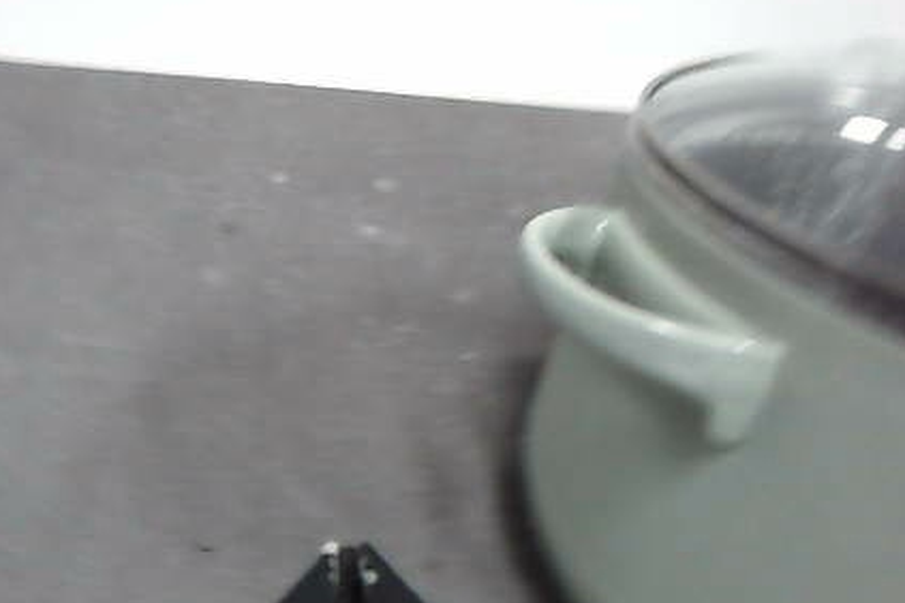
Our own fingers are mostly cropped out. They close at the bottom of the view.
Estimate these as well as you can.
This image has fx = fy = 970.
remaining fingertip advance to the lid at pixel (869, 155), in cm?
Approximately 22.5 centimeters.
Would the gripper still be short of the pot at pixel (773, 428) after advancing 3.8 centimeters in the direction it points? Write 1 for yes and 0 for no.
1
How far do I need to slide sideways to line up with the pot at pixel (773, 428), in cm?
I'd say 8.9 centimeters right.
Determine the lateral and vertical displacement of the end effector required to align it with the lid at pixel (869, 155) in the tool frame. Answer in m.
Shift 0.177 meters right and 0.028 meters up.
